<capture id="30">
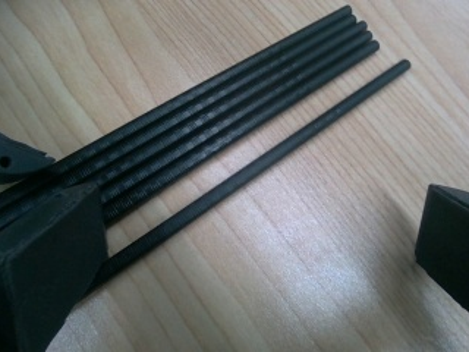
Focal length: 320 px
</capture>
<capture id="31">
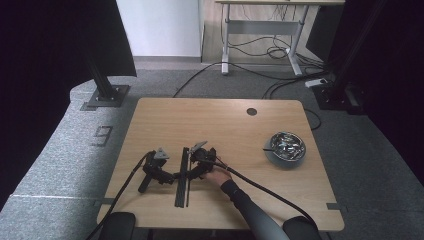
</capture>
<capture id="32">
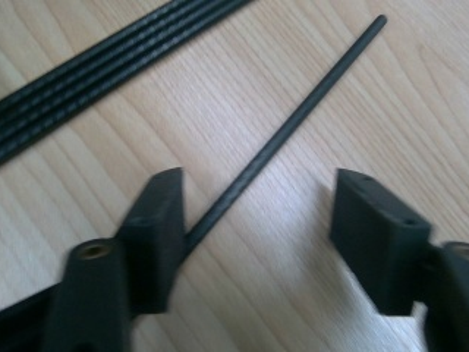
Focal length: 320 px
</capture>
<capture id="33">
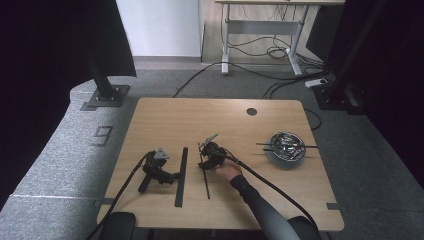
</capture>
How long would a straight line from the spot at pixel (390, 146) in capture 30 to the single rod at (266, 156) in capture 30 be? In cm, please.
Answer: 4.3
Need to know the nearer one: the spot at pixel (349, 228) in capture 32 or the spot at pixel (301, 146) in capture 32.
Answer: spot at pixel (349, 228) in capture 32
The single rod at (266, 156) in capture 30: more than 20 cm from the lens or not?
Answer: nope
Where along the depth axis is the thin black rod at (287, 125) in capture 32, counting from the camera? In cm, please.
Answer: 11.7
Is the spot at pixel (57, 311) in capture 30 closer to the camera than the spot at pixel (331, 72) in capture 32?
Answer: yep
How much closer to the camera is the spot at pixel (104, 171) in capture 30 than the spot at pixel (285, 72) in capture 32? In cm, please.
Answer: 2.4
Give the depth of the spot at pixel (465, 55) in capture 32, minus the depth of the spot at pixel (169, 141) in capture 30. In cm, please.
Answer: 2.4
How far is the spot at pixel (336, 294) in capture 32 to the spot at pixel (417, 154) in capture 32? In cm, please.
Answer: 5.8
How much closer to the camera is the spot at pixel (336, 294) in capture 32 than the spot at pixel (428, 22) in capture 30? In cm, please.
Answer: 2.5
